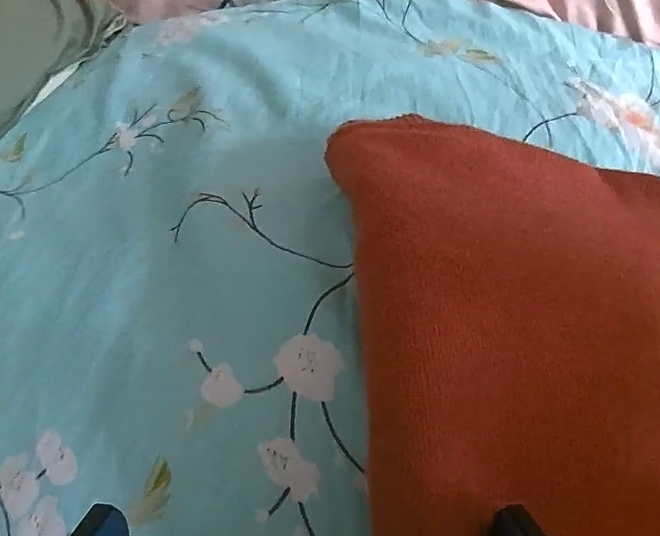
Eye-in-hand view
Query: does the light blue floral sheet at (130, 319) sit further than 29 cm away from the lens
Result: no
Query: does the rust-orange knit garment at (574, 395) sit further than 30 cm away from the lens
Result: no
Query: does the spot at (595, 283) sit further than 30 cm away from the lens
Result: no
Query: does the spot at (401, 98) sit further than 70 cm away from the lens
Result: no
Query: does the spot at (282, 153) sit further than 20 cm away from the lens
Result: yes
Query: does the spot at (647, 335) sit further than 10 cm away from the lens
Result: yes
